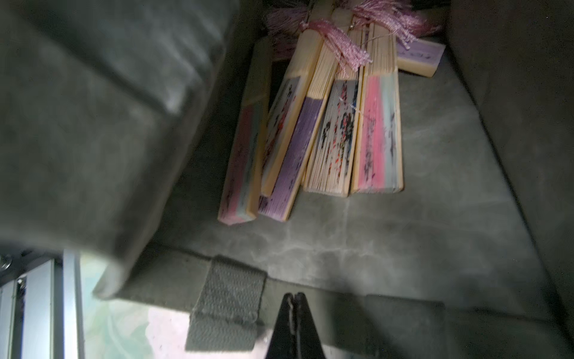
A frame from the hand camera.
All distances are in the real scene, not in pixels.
* **distance from the point at column 441, row 58 to the point at column 204, row 290:** 10in
* **more distant of the point at column 441, row 58 / the point at column 388, row 177:** the point at column 441, row 58
* **relative depth the point at column 411, row 13 wrt the point at column 326, row 241:** 2in
